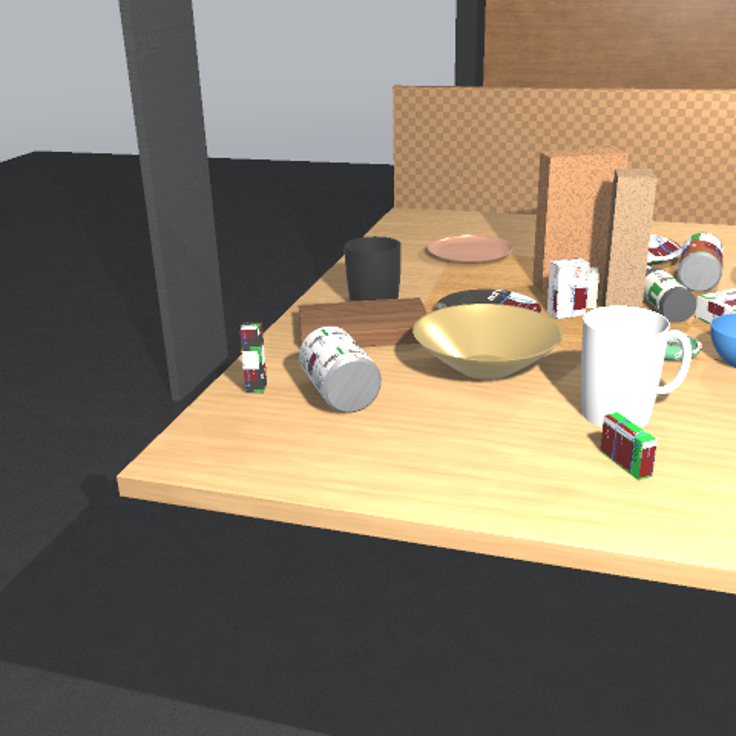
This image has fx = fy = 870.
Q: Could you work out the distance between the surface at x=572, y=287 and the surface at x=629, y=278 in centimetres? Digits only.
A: 8.3
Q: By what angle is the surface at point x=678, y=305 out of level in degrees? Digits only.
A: 90
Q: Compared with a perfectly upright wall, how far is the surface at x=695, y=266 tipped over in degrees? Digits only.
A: 1
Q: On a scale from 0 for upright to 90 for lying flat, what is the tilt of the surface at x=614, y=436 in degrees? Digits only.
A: 0
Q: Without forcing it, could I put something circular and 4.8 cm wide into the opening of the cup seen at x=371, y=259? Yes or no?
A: Yes.
